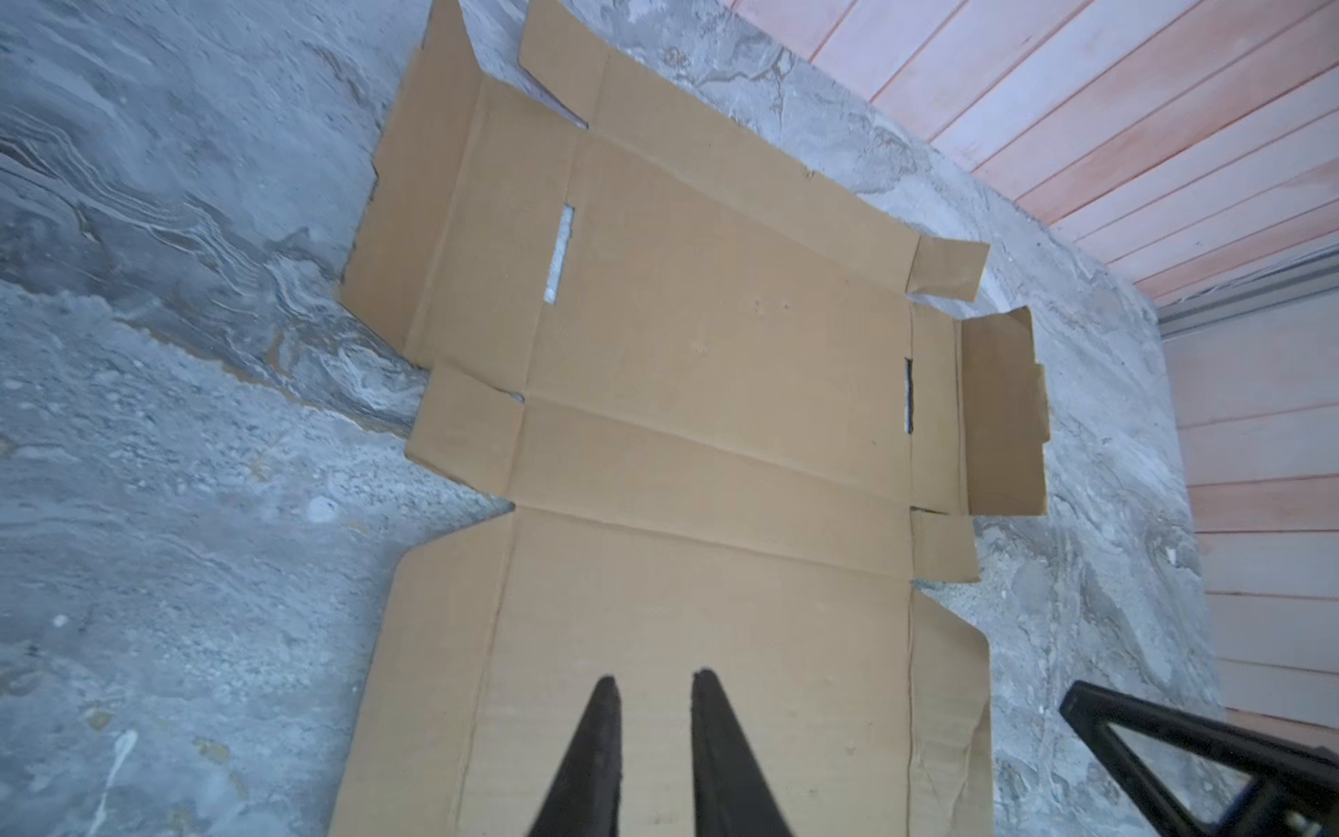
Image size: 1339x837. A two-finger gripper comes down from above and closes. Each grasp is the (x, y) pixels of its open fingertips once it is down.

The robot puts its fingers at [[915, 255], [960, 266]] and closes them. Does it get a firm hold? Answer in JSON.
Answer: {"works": true}

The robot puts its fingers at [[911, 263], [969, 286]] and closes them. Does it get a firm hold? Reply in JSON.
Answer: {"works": true}

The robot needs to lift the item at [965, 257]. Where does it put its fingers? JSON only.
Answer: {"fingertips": [[938, 231], [958, 331]]}

